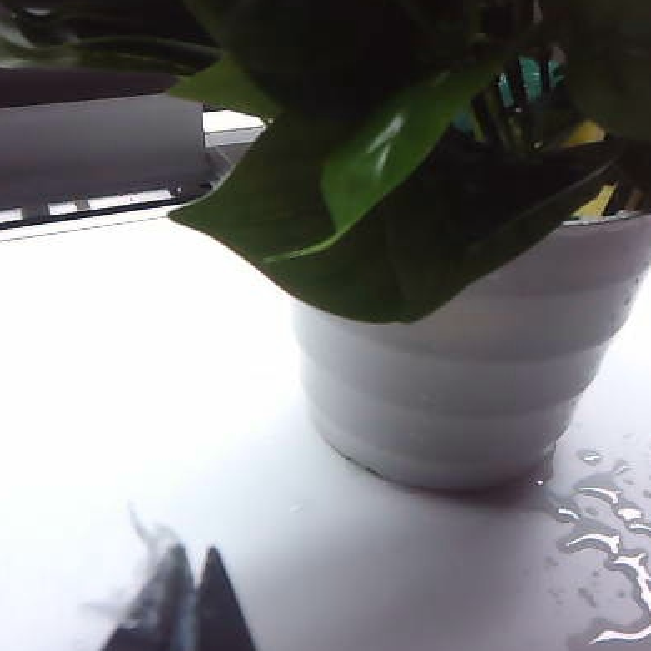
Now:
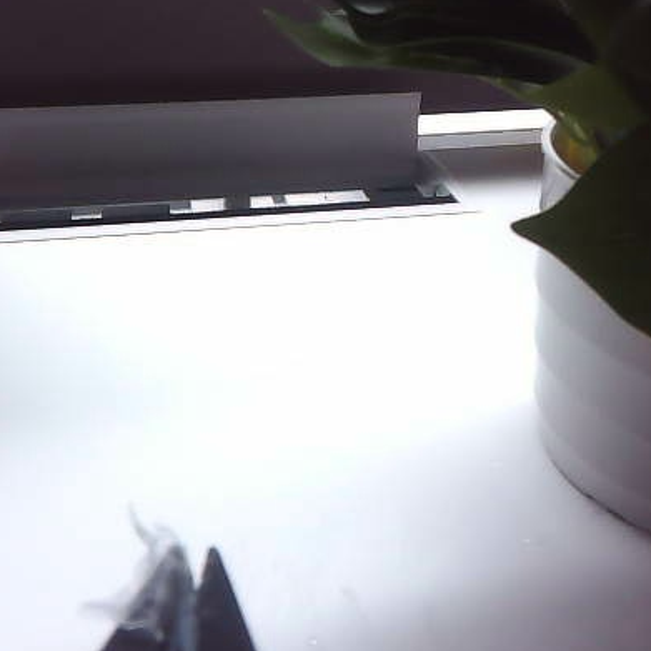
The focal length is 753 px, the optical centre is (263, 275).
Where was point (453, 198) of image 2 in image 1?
hidden
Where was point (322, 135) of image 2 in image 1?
[107, 137]
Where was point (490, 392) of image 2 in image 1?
[265, 372]
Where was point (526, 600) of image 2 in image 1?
[287, 564]
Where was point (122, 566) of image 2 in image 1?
out of view
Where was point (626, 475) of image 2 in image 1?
[371, 433]
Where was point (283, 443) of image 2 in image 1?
[59, 452]
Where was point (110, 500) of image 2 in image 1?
out of view
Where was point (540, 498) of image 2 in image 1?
[305, 467]
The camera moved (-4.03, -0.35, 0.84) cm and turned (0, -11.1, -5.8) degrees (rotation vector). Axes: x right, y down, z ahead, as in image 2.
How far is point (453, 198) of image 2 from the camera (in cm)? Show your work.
In image 1: hidden, so can't triangulate
Estimated depth ≈ 55.2 cm
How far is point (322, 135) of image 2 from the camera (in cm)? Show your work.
In image 1: (107, 137)
Lens distortion: small
Without the rotation = (107, 137) rotated by (0, 11.1, 5.8) degrees = (269, 132)
Shift in x = 269 - 322 = -53 px
Pixels from centre = 269 - 263 = 6 px
Depth = (focal length · move right - pixels from centre · move ahead) / shift = (753 · (-4.03) - 6 · 0.84) / (-53) = (-3034.59 - 5.04) / (-53) = -3039.63 / (-53) = 57.4 cm
